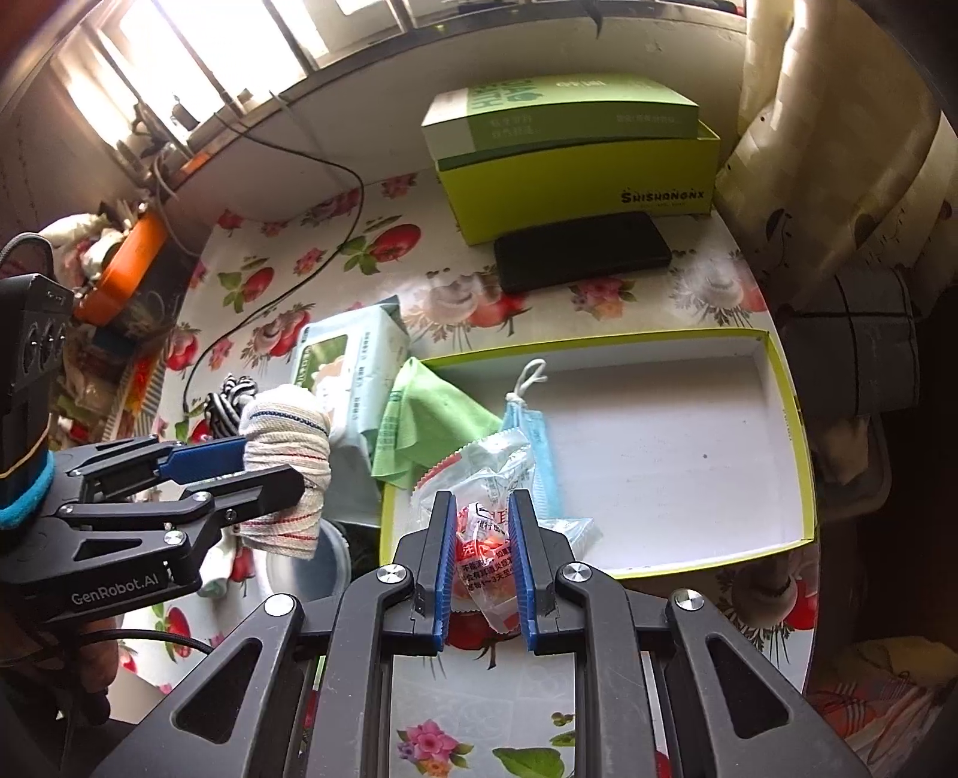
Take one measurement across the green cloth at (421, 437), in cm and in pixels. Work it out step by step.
Actual span ≈ 8.2 cm
Endpoints: (390, 483), (457, 388)
Span in the image = sqrt((457 - 390)^2 + (483 - 388)^2) = 116 px
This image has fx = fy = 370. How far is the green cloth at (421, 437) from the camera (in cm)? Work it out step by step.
Depth = focal length * actual span / span in the image = 370 * 8.2 / 116 = 26.2 cm
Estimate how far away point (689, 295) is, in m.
0.272
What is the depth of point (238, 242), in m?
0.492
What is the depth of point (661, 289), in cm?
28.2
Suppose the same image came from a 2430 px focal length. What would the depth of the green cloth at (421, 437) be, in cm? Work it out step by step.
Depth = focal length * actual span / span in the image = 2430 * 8.2 / 116 = 171.8 cm
